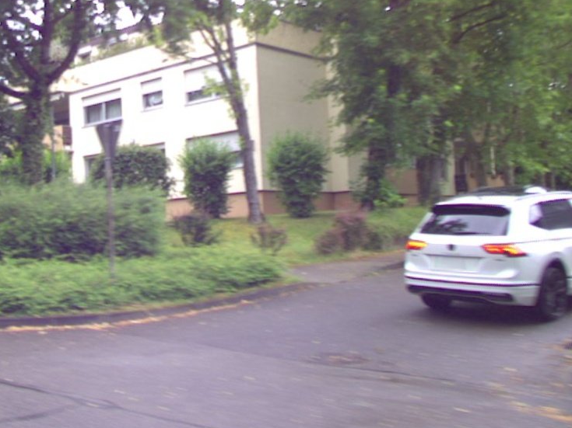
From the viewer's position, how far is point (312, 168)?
23.5 meters

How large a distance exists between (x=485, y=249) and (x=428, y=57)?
11756mm

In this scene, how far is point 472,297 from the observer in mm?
10496

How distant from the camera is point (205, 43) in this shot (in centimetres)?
3156

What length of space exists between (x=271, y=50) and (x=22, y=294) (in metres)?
22.1

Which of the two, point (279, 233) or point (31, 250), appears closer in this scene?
point (31, 250)

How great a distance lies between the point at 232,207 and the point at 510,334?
1499cm

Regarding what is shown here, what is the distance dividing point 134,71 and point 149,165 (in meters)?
12.3

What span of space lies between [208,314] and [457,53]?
14.2 metres

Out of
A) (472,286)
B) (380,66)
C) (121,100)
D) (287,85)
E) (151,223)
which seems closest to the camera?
(472,286)

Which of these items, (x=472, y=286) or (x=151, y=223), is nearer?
(x=472, y=286)

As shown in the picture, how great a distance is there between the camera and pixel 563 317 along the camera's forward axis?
1142 centimetres

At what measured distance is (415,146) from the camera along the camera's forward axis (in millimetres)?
22665

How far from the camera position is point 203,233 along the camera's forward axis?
19.2 m

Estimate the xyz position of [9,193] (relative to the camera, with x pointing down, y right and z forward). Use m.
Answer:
(-0.33, -4.60, 12.44)

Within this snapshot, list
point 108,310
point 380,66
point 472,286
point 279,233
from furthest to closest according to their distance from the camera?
point 380,66
point 279,233
point 108,310
point 472,286

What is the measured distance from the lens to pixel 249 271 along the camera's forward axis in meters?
14.1

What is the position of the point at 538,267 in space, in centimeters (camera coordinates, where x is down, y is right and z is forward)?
(67, 319, 1113)

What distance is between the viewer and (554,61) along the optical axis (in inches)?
1095

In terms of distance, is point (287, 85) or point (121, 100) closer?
point (287, 85)

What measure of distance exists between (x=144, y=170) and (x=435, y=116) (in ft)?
31.0

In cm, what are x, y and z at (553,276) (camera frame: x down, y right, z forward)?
(79, 340, 1126)

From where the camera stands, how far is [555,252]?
1125 cm
